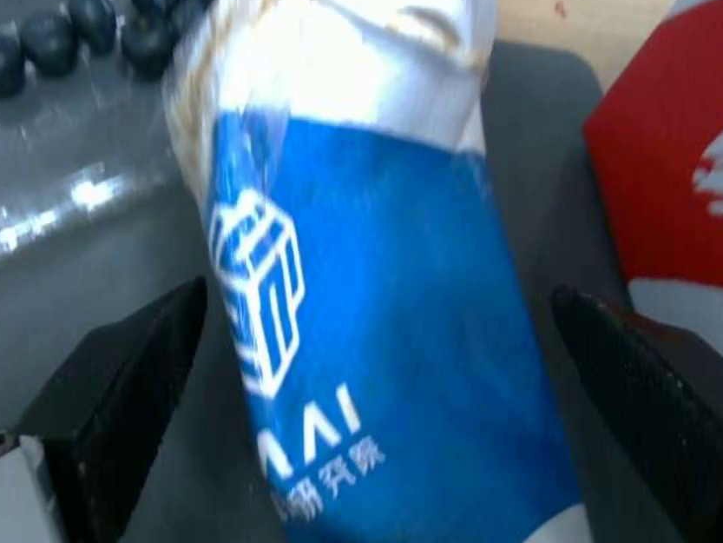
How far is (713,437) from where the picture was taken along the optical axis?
7.4 cm

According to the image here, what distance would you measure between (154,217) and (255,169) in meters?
0.08

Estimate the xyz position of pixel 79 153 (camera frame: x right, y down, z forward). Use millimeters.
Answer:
(-100, -31, 144)

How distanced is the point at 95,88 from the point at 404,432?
0.15 metres

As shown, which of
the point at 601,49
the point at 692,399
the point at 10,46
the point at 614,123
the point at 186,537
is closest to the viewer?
the point at 692,399

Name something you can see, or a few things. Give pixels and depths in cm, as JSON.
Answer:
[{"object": "tilted blue-and-white can", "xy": [377, 307], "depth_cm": 8.9}]

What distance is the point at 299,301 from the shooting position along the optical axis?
8.4cm

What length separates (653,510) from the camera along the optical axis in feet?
0.48

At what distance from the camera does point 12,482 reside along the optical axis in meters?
0.06

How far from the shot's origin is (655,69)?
6.81 inches

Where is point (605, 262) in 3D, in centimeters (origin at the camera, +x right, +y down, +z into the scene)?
(10.3, -0.3, 18.2)

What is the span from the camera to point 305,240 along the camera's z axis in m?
0.09

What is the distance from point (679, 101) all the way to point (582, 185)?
0.143 feet

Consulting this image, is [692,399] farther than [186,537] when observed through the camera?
No

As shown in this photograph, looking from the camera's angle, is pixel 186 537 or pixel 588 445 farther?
pixel 588 445

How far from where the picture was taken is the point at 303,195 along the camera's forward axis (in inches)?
3.39

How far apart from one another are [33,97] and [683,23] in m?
0.24

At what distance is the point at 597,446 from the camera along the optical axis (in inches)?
5.86
